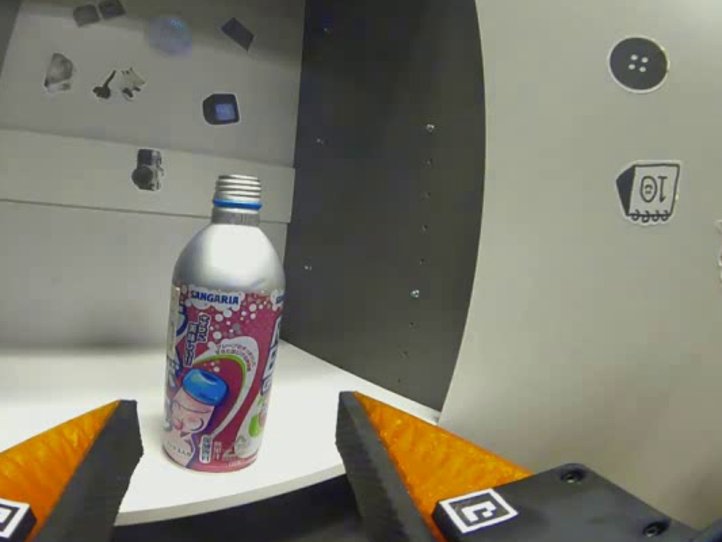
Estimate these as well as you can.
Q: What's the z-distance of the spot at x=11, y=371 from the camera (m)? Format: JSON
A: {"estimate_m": 0.274}
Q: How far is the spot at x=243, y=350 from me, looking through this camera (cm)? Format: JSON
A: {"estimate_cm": 21.6}
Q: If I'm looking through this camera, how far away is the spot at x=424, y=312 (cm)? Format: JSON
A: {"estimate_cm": 37.2}
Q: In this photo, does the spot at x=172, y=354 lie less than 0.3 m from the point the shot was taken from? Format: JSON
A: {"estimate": true}
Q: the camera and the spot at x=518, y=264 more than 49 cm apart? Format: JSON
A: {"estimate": false}
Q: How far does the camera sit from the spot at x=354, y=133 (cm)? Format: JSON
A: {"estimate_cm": 43.1}
